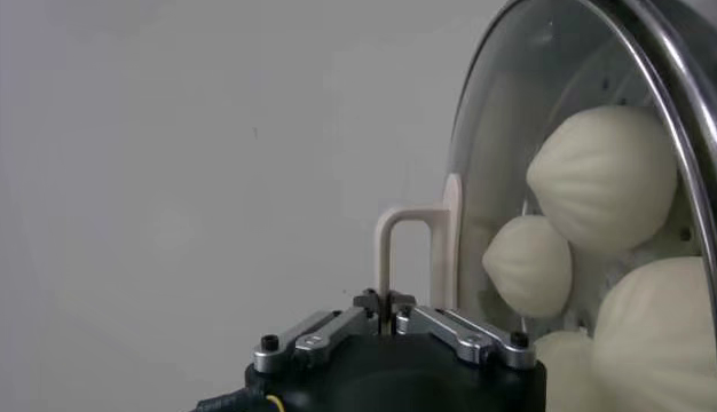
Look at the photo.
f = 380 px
Q: Tell me how far into the scene the surface at column 113, row 160 sits, measured from the camera. No need to be exact.
A: 0.56 meters.
Q: Using depth, how far is the surface at column 191, row 333 from the surface at column 678, row 322? No need to be exact.
A: 0.60 meters.
Q: What's the depth of the surface at column 664, row 288 in this frame? No need to be exact.
A: 0.14 meters.
